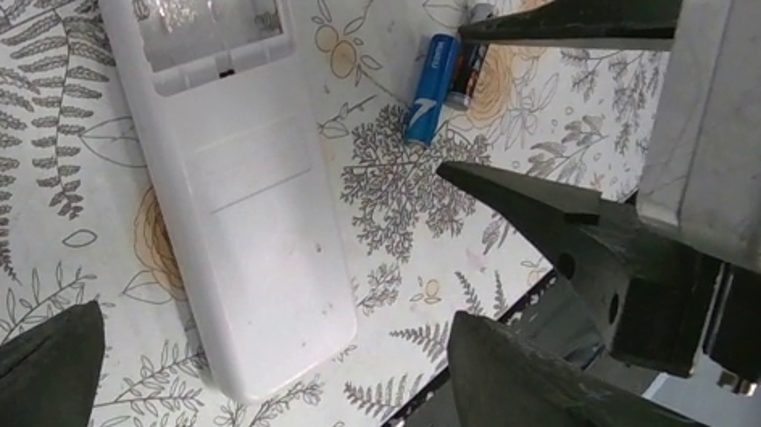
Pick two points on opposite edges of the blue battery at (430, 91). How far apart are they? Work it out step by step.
Actual size ≈ 4.2 cm
Edges: (416, 142), (447, 34)
Size in the image = √((447 - 416)² + (142 - 34)²) = 112 px
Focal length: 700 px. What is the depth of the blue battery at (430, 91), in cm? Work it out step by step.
Distance from the camera = focal length × actual size / size in the image = 700 × 4.2 / 112 = 26.2 cm
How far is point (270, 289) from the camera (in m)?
0.21
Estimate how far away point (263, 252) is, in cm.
20.6
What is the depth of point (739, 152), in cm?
8.9
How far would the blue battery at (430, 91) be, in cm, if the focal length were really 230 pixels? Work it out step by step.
Distance from the camera = focal length × actual size / size in the image = 230 × 4.2 / 112 = 8.6 cm
